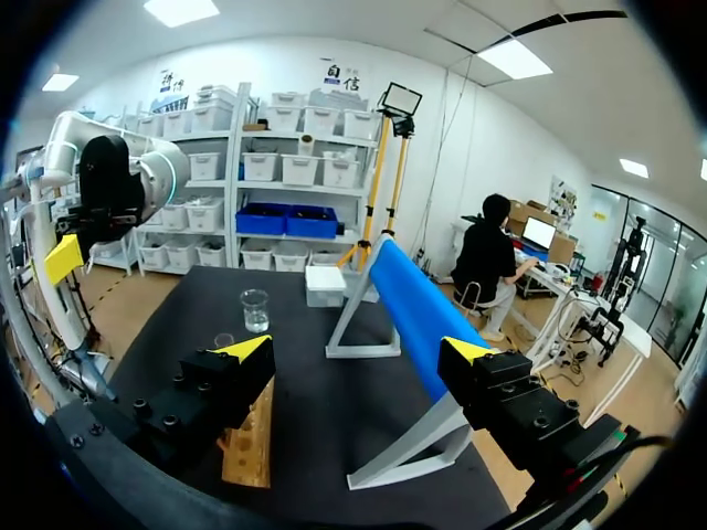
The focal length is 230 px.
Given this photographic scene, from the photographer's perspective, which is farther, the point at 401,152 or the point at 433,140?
the point at 433,140

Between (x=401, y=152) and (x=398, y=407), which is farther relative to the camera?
(x=401, y=152)

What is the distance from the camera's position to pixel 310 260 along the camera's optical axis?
6.873 ft

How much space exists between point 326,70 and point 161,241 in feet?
8.32

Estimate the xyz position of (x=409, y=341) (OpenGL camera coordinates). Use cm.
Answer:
(5.3, -8.7, -22.7)

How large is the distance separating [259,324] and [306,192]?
2.00 m

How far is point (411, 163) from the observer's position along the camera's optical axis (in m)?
2.34

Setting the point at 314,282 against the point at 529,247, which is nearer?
the point at 314,282

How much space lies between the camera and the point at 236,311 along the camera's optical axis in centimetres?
53.9

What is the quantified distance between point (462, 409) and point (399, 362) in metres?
0.35

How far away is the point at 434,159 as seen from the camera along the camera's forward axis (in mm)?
2368

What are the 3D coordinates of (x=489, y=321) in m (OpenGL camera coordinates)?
(1.128, -0.548, -1.716)

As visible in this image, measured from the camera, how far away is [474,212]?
272.6cm

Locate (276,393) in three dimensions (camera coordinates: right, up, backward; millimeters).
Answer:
(-145, -243, -348)

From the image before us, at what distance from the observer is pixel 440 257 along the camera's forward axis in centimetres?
286.4

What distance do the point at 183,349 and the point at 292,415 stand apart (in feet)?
0.92

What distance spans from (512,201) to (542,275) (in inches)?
70.50

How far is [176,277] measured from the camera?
1.84 m

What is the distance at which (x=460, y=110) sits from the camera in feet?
7.21

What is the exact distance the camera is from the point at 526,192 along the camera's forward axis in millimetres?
2766

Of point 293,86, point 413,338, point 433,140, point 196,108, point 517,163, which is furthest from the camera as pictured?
point 517,163

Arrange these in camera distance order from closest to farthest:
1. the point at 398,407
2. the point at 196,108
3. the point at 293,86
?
the point at 398,407 < the point at 196,108 < the point at 293,86

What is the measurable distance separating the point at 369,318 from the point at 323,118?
164.3 cm
